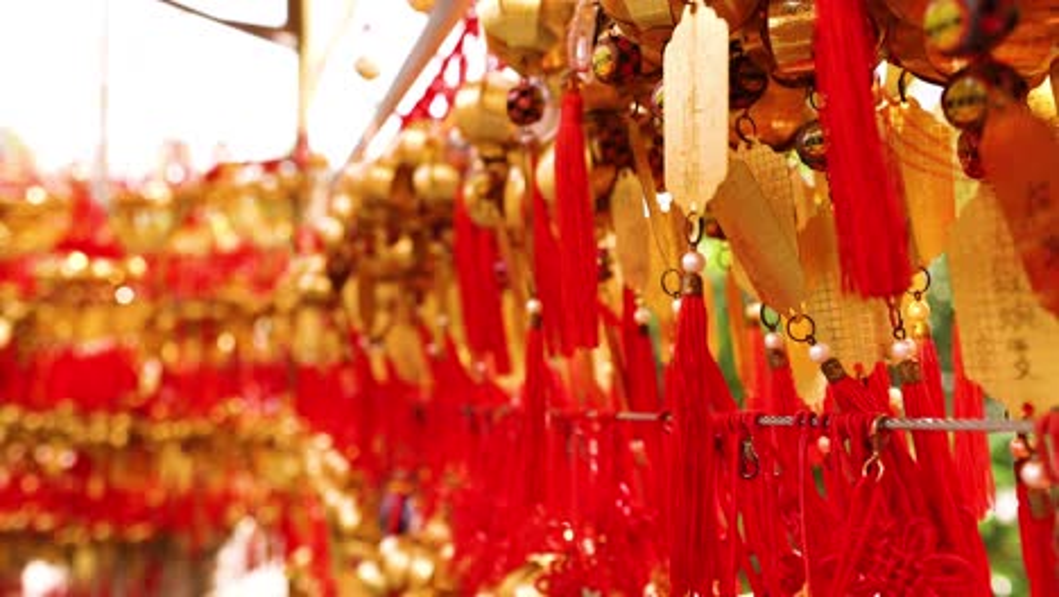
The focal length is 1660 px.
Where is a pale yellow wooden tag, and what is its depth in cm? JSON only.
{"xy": [924, 175], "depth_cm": 52.3}
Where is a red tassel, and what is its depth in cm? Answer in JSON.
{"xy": [575, 225], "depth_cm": 55.7}
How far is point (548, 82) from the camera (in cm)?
63.0
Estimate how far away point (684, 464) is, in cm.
49.2
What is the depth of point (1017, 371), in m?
0.42
